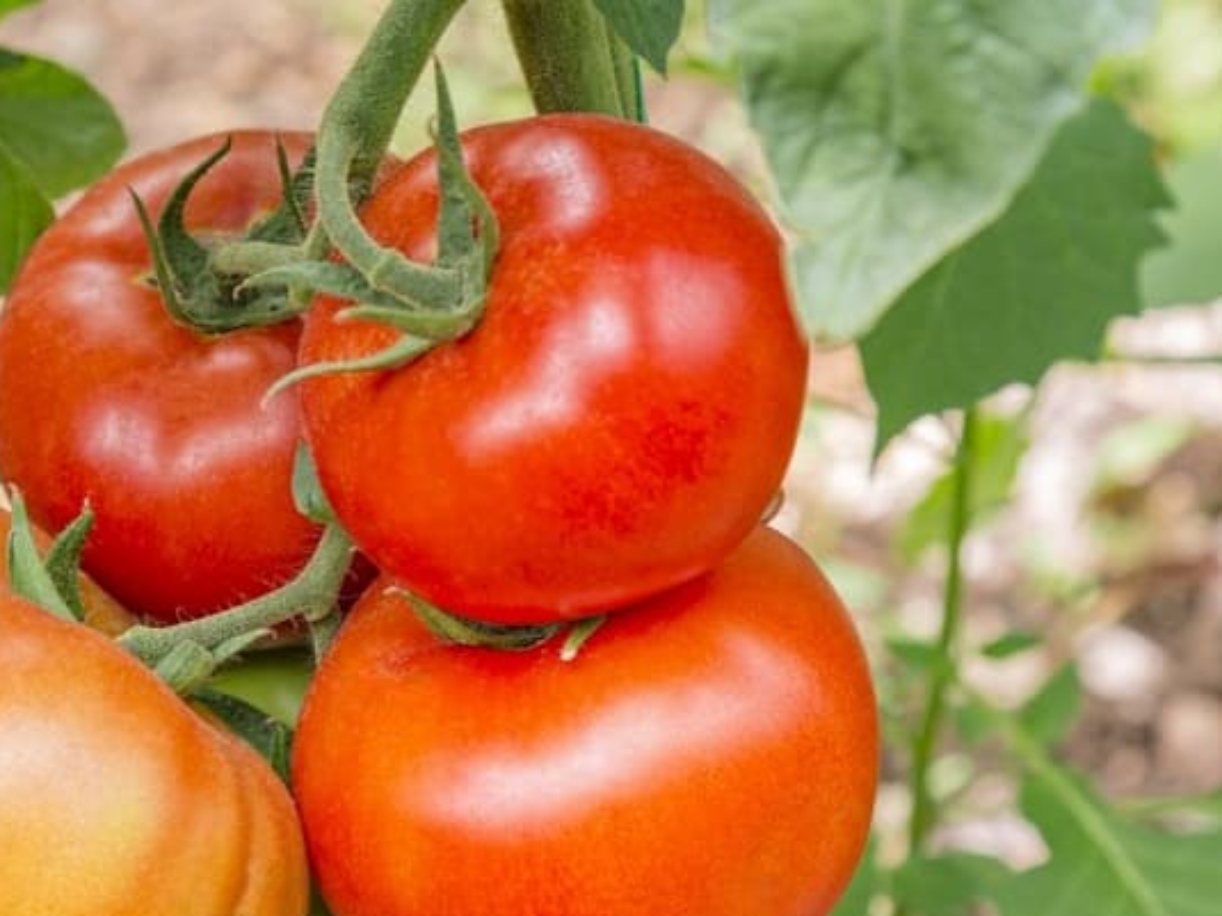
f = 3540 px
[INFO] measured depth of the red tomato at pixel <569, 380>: 46.8 centimetres.
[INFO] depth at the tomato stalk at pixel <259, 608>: 52.4 centimetres.
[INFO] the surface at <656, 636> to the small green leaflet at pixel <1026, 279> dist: 16.3 centimetres.
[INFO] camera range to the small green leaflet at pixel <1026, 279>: 63.2 centimetres.
